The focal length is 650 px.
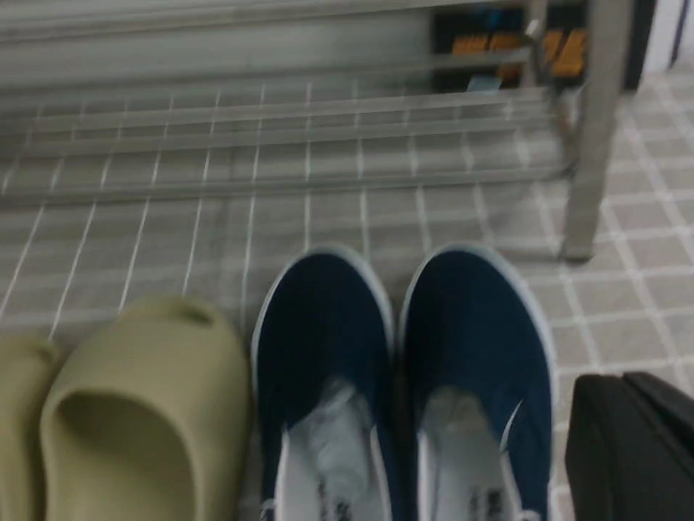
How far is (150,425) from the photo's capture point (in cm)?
40.5

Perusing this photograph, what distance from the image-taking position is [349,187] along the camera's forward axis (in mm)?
554

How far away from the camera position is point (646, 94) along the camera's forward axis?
0.591 metres

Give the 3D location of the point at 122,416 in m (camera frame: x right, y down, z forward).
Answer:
(-0.139, 0.096, 0.404)

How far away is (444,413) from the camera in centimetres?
36.5

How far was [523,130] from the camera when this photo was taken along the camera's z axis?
580 millimetres

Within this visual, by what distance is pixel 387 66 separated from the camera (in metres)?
0.626

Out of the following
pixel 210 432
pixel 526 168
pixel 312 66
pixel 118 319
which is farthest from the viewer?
pixel 312 66

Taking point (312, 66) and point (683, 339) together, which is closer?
point (683, 339)

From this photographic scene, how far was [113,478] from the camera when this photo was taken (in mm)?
377

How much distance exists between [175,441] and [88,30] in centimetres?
42.3

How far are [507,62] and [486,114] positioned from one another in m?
0.048

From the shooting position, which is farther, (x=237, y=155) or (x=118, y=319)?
(x=237, y=155)

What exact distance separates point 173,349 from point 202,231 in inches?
7.07

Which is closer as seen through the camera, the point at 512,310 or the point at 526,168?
the point at 512,310

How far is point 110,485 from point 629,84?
53.2cm

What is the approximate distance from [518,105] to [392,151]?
5.00 inches

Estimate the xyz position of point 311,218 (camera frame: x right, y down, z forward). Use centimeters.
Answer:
(-2.9, -3.5, 53.7)

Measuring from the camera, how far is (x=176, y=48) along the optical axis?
0.658m

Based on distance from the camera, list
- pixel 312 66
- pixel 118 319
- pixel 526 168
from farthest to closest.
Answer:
pixel 312 66 > pixel 526 168 > pixel 118 319

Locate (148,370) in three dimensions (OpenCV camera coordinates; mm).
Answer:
(-109, 60, 360)

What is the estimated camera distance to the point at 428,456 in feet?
1.160

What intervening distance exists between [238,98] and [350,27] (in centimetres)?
13.0
